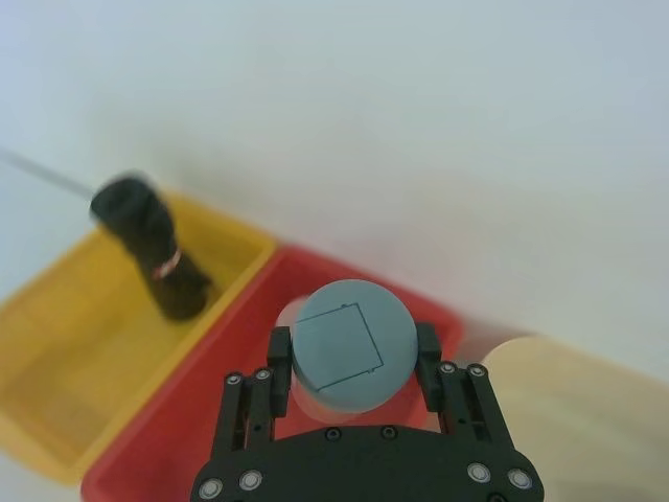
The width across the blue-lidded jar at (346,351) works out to 50 mm.
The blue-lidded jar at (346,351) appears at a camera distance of 161 mm.
